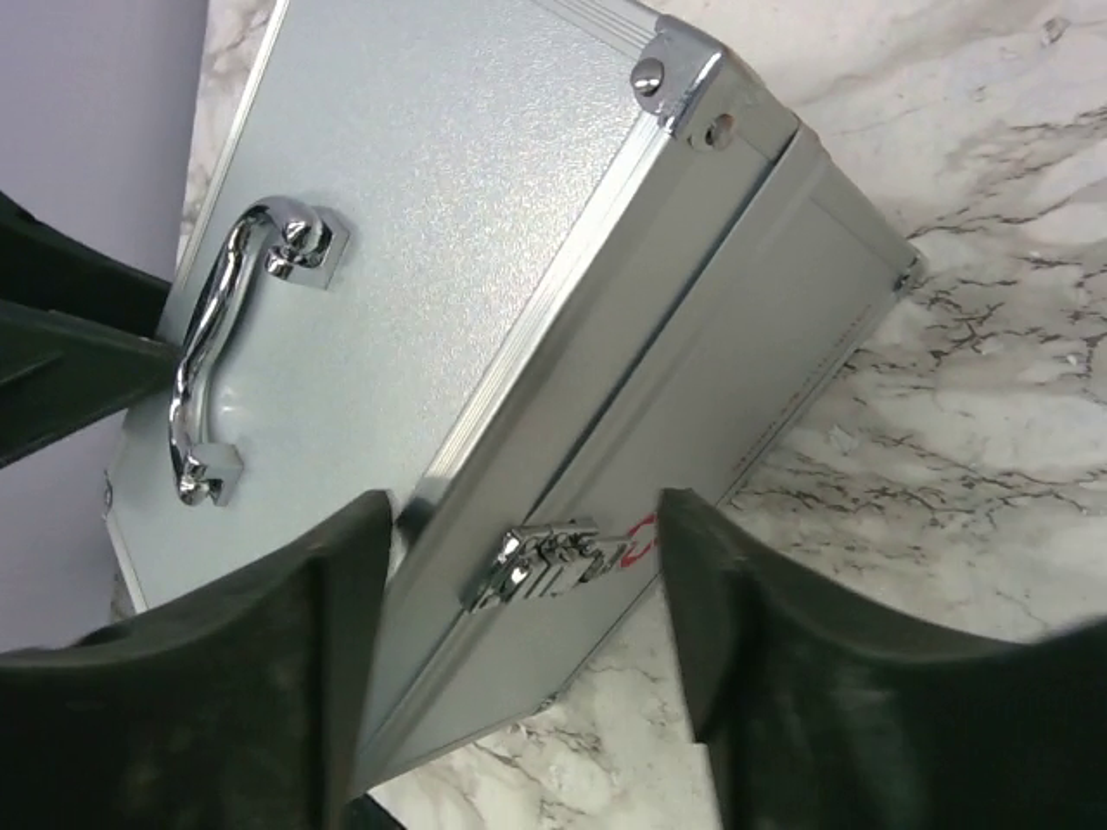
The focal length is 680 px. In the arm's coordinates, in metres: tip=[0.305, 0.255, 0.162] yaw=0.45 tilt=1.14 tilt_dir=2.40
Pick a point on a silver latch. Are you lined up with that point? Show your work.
Silver latch: at (543, 561)
Spot straight below the gripper: (772, 501)
Offset right in the picture ≈ -0.019 m
Offset up in the picture ≈ -0.015 m
Picture right, in the arm's axes = (cos(yaw), sin(yaw)) = (cos(0.45), sin(0.45)) = (0.900, 0.435)
Picture up, in the arm's axes = (-sin(yaw), cos(yaw)) = (-0.435, 0.900)
Move = offset right * picture right + offset up * picture up = -0.019 * (0.900, 0.435) + (-0.015) * (-0.435, 0.900) = (-0.011, -0.022) m
New position = tip + move = (0.305, 0.255) + (-0.011, -0.022) = (0.294, 0.233) m
Distance to move = sqrt((-0.011)^2 + (-0.022)^2) = 0.025 m
Lined up (within 0.02 m)? 0.025 >= 0.02, so no
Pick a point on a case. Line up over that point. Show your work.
Case: at (524, 268)
Spot straight below the gripper: (772, 501)
Offset right in the picture ≈ 0.014 m, ignoring height (the point only appears left of the landing spot because of the viewpoint)
Offset up in the picture ≈ 0.045 m
Picture right, in the arm's axes = (cos(yaw), sin(yaw)) = (cos(0.45), sin(0.45)) = (0.900, 0.435)
Picture up, in the arm's axes = (-sin(yaw), cos(yaw)) = (-0.435, 0.900)
Move = offset right * picture right + offset up * picture up = 0.014 * (0.900, 0.435) + 0.045 * (-0.435, 0.900) = (-0.007, 0.047) m
New position = tip + move = (0.305, 0.255) + (-0.007, 0.047) = (0.298, 0.302) m
Distance to move = sqrt((-0.007)^2 + 0.047^2) = 0.048 m
Already lined up (within 0.02 m)? 0.048 >= 0.02, so no
